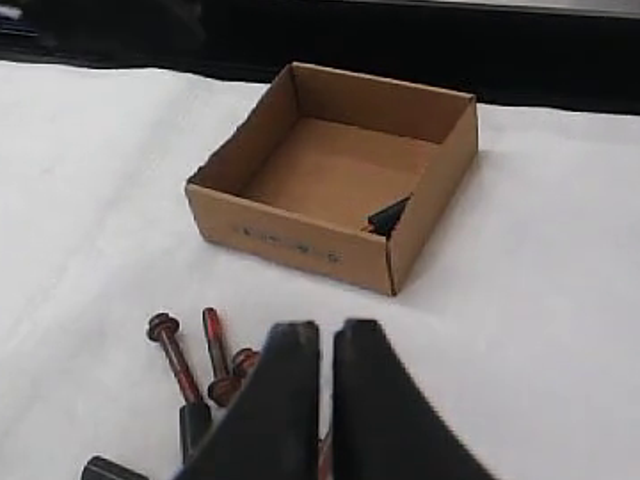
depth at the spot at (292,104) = 26 in
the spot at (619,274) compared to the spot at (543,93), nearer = the spot at (619,274)
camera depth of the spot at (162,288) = 23 in
